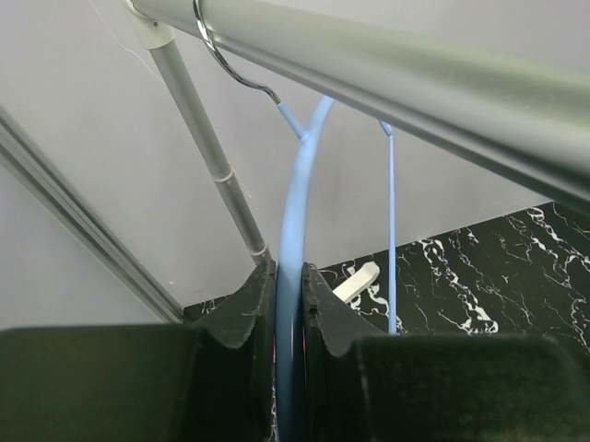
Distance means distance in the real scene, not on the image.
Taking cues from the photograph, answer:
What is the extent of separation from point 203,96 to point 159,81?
0.052m

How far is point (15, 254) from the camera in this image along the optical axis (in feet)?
1.302

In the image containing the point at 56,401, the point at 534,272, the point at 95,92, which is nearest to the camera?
the point at 56,401

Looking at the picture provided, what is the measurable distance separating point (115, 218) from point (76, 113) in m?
0.171

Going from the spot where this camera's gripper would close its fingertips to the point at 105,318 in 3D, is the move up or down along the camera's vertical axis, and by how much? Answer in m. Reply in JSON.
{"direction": "down", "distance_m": 0.118}

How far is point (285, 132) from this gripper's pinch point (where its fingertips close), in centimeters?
37.5

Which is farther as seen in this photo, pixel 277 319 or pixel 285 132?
pixel 285 132

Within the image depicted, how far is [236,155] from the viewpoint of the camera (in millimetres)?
504

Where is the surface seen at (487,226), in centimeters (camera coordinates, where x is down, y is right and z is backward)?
(0.4, 37.8, -70.7)

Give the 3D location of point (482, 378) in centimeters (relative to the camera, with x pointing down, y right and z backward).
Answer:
(1.4, 1.6, -3.1)

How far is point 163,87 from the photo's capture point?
41.7 cm

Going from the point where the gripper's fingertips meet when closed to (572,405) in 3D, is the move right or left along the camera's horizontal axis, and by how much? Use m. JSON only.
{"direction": "right", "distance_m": 0.025}

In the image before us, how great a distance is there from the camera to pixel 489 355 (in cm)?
3.3

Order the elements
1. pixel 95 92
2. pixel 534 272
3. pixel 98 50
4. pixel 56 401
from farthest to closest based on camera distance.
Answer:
pixel 534 272
pixel 95 92
pixel 98 50
pixel 56 401

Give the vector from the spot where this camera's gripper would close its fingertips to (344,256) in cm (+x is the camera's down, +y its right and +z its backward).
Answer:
(4.5, 9.8, -57.0)

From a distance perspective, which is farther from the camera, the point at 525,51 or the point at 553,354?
the point at 525,51

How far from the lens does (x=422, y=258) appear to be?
691mm

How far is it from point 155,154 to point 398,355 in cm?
49.8

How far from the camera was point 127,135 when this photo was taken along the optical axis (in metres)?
0.451

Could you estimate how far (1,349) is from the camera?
3.3 cm

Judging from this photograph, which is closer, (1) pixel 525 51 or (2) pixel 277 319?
(2) pixel 277 319

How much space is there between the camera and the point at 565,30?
465mm

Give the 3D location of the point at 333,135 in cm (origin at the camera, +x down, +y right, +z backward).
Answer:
(-12.7, 5.3, -51.4)

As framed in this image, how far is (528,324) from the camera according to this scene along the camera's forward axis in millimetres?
562

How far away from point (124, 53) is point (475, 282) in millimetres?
629

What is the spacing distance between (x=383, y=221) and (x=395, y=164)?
130mm

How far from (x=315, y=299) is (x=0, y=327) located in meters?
0.406
